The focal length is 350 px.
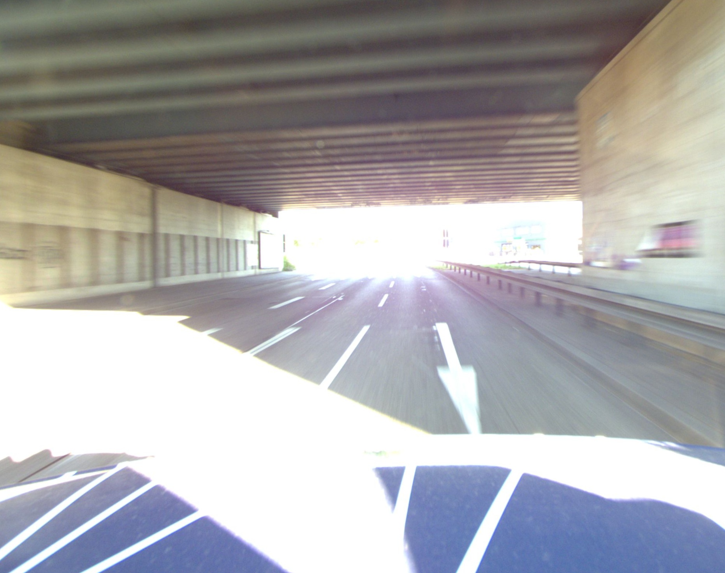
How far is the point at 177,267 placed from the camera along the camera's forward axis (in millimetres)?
18508

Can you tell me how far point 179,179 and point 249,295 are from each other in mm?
6182

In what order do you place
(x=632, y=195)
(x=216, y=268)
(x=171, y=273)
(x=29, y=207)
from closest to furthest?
(x=632, y=195) → (x=29, y=207) → (x=171, y=273) → (x=216, y=268)

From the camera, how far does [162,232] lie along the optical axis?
17445 mm

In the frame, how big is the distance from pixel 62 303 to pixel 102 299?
1258 mm

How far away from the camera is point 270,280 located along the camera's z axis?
22.7 meters

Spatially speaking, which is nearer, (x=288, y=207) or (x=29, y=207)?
(x=29, y=207)

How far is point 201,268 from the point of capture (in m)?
20.3

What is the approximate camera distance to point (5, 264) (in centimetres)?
1161

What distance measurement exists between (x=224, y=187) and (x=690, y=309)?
772 inches

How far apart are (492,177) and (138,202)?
15.1m

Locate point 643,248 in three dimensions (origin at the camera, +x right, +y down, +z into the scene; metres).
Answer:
(4.23, -0.54, 4.70)

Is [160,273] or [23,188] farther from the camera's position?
[160,273]

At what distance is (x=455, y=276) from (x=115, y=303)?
50.0 ft

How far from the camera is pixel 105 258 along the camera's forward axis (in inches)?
577

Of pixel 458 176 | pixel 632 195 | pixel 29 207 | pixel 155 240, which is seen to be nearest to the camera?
pixel 632 195

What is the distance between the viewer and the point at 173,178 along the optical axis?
17063 mm

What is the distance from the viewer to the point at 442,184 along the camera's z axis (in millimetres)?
17127

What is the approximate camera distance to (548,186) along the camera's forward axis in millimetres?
16999

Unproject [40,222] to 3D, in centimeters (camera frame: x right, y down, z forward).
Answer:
(-955, -202, 1238)

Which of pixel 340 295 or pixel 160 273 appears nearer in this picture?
pixel 340 295

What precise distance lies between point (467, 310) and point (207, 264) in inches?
620

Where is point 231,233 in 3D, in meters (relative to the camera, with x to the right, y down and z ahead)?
(-7.79, -3.36, 23.23)
